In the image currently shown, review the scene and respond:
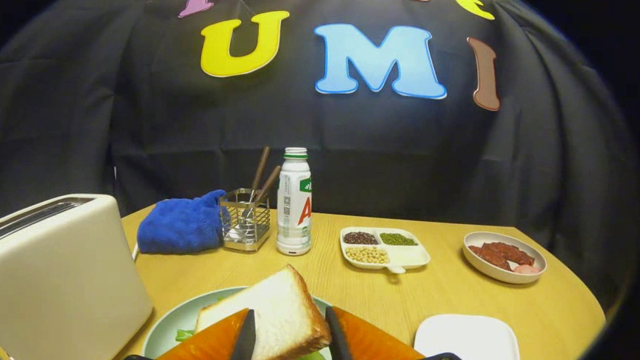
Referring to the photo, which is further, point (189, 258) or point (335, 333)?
point (189, 258)

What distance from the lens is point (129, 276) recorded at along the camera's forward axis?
0.17 m

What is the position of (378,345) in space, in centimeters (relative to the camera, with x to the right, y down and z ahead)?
(3.0, 8.2, 8.1)

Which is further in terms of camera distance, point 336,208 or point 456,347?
point 336,208

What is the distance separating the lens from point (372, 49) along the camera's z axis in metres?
0.59

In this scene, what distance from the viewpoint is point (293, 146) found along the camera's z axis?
65.0 centimetres

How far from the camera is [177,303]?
232 millimetres

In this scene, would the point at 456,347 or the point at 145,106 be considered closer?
the point at 456,347

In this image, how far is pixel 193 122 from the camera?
0.67m

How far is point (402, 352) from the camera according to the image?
7.3cm

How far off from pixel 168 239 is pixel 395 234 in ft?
1.52

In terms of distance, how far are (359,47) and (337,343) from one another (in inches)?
29.38

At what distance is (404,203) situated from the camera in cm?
65.3

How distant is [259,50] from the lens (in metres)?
0.63

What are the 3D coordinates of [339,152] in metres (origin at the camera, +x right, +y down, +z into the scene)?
(0.053, -0.085, 0.640)

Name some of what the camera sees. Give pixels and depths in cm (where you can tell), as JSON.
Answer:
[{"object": "wire utensil holder", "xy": [246, 220]}, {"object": "blue mitt", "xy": [182, 225], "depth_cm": 36.7}, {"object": "cream toaster", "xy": [49, 288]}, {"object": "white tray", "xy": [467, 347], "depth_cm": 16.5}, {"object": "white bottle", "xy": [294, 203], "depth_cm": 38.9}, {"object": "light green plate", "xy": [165, 330], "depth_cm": 15.7}]

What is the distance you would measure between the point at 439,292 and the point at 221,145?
682 mm

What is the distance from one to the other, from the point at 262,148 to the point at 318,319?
60.4 centimetres
